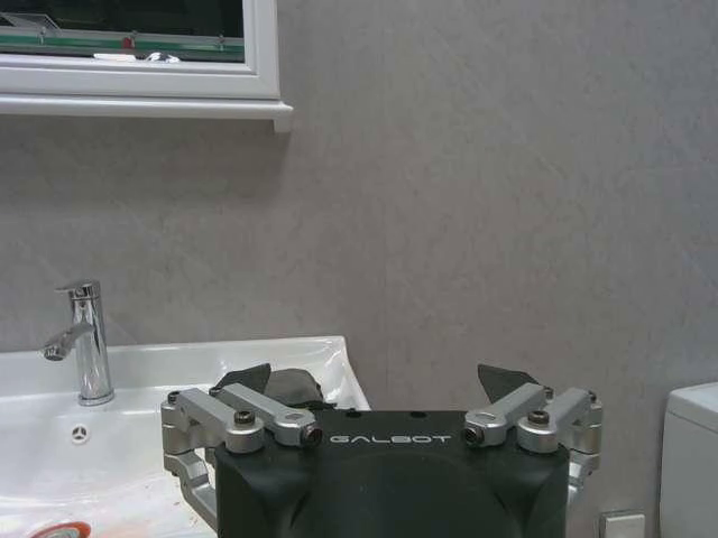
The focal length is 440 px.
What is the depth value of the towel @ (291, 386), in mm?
~620 millimeters.
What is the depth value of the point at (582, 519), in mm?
~921 millimeters.
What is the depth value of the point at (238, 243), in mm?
~772 millimeters.
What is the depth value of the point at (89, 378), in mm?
~679 millimeters.
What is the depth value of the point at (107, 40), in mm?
~649 millimeters.
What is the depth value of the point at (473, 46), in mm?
~803 millimeters.
